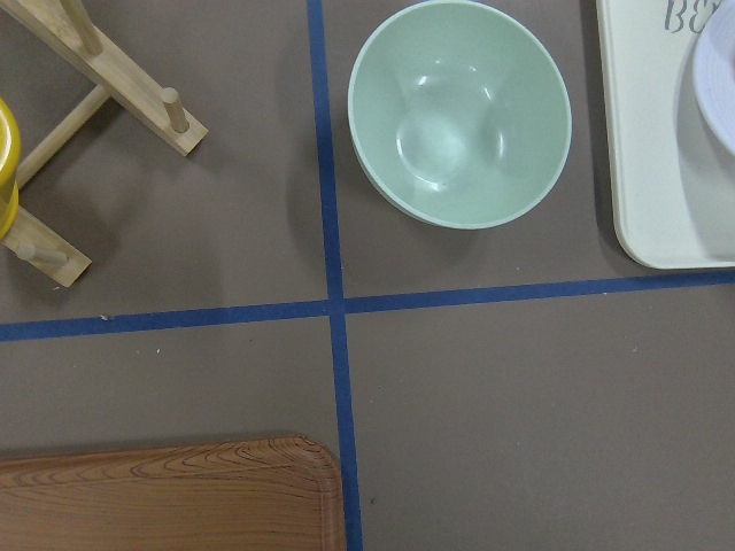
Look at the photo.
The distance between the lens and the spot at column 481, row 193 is 335 mm.
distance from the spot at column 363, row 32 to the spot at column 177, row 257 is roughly 191 mm
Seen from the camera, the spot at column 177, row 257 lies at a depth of 324 mm.
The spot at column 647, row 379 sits 378 mm from the camera.
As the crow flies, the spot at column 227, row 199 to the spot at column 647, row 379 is 313 mm.
